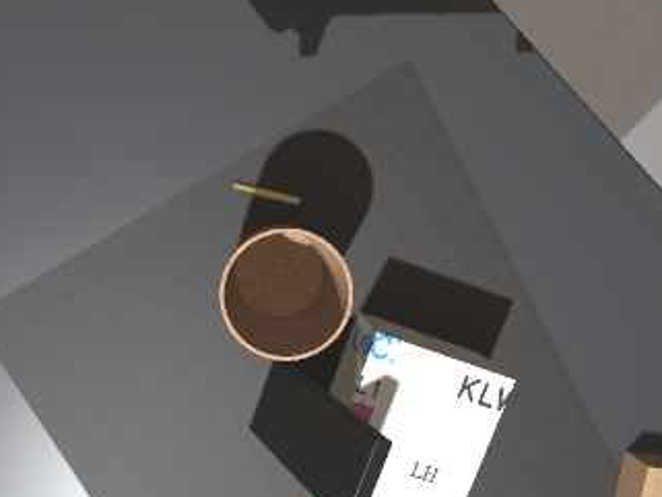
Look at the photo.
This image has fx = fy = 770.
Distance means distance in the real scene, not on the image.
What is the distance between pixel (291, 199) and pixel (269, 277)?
About 4.3 cm

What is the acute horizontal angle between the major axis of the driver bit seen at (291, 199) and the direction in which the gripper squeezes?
About 15°

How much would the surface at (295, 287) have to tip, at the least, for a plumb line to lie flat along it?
About 90°

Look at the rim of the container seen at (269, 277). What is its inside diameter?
About 5.3 cm

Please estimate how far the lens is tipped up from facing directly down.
About 8°

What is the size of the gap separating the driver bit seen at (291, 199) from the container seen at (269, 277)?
About 1.2 cm

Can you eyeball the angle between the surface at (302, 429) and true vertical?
About 24°

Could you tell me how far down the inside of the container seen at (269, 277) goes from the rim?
About 8.2 cm

